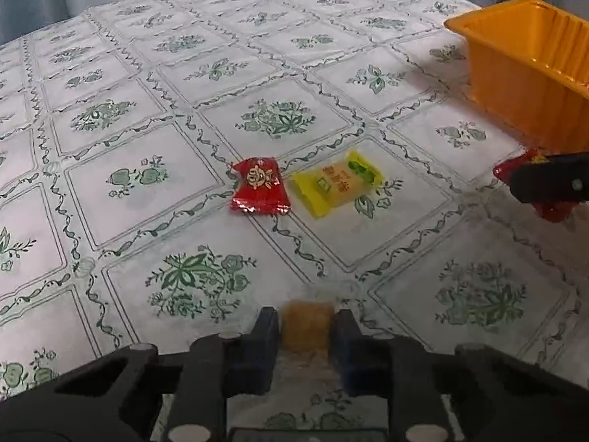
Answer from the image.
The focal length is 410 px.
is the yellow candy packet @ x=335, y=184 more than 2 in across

No

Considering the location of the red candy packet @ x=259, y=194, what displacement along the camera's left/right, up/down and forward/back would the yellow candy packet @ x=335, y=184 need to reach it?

1.6 in left, 0.2 in down, 0.2 in back

